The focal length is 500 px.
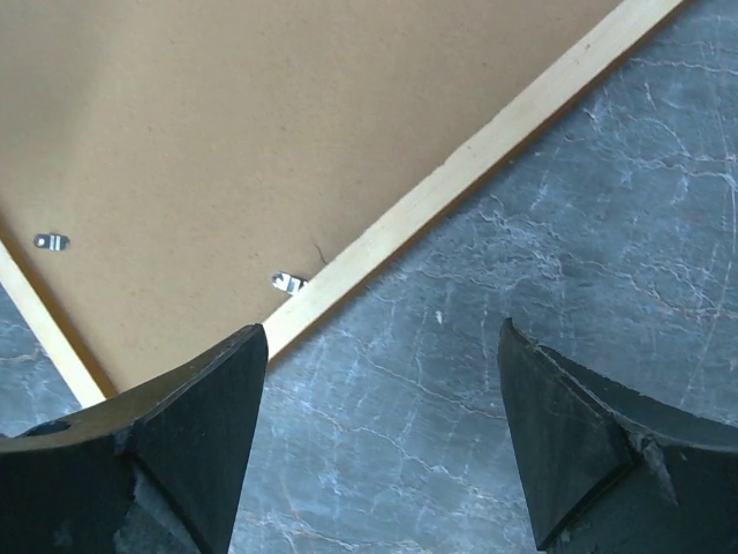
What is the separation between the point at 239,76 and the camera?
0.776 feet

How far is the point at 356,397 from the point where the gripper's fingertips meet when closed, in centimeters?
9.4

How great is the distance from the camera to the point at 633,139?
0.658 ft

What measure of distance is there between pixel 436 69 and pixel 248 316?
0.139 meters

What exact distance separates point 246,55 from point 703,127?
201 mm

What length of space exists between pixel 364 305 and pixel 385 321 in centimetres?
1.2

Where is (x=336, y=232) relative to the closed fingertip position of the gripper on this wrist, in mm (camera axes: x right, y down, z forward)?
(-18, -37, 75)

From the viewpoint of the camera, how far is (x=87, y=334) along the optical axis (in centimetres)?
26.2

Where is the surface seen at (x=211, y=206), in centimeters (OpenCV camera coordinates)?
(-7.5, -3.4, 24.1)

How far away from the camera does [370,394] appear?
23.2 cm

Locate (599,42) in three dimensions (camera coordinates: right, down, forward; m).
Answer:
(0.090, -0.091, 0.190)

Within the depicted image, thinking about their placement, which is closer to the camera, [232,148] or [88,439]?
[88,439]

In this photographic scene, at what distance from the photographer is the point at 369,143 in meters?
0.220

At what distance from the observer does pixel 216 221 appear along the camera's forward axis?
0.241 m

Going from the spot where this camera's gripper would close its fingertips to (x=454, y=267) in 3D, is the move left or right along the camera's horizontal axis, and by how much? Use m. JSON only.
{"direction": "right", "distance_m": 0.035}

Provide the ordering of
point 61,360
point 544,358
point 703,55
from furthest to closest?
point 61,360, point 703,55, point 544,358

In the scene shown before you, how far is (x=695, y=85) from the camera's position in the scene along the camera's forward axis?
0.194 m

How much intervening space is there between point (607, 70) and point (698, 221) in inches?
2.77

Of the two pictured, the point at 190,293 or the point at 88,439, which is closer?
the point at 88,439

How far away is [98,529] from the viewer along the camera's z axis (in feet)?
0.212

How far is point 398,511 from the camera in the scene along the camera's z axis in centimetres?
22.9

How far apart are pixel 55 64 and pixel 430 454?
0.274 meters

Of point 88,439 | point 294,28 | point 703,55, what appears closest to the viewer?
point 88,439

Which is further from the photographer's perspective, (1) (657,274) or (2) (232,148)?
(2) (232,148)

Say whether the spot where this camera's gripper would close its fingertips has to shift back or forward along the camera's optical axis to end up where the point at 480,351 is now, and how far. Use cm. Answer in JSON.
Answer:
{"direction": "forward", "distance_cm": 6.9}

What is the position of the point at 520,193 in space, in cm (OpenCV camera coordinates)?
(6.6, -3.6, 21.3)

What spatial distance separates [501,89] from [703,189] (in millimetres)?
91
